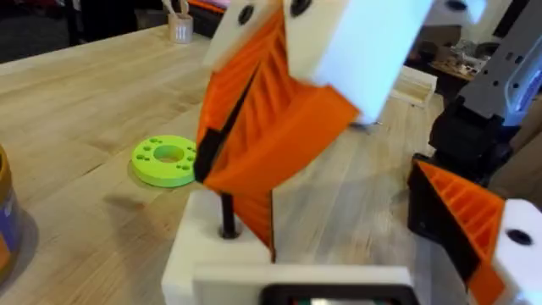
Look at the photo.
Between the flat green disc at [166, 159] and the spot at [512, 98], what's the distance? In millimeters, please. -> 435 mm.
Report the depth value at the spot at [376, 63]. In millimeters, please. -> 123 mm.
Is the spot at [160, 89] farther from the camera than the flat green disc at [166, 159]? -> Yes.
